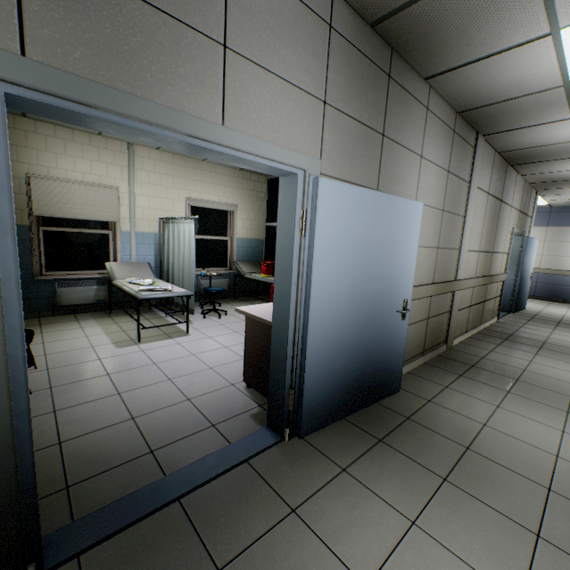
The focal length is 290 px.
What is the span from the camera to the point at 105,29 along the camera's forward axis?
1174 mm

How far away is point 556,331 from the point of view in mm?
6174

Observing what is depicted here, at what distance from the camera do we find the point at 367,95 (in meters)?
2.36

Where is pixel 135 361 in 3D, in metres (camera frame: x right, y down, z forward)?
(-1.87, 0.96, 3.56)

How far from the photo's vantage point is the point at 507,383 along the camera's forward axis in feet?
11.7

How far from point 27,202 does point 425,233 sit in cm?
617

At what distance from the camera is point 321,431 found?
246 cm

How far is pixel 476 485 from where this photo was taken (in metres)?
1.98

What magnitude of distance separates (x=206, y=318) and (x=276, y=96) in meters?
4.47

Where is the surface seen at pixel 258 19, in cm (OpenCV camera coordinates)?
(-15, -151, 161)

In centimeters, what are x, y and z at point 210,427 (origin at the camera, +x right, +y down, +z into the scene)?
(-63, 121, 242)

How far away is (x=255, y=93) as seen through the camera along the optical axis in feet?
5.49

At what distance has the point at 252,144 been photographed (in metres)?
1.68

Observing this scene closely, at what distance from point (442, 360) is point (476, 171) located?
289cm

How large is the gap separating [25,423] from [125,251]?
5.26 meters

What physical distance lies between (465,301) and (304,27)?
4.81 metres

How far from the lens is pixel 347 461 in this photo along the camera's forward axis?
83.9 inches

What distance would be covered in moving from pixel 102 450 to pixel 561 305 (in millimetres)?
12852

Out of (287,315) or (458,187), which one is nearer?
(287,315)

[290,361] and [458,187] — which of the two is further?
[458,187]

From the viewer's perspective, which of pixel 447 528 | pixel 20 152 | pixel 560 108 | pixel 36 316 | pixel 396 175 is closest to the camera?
pixel 447 528

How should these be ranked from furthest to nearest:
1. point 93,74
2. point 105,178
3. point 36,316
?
point 105,178 > point 36,316 > point 93,74

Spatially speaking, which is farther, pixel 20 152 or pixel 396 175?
pixel 20 152
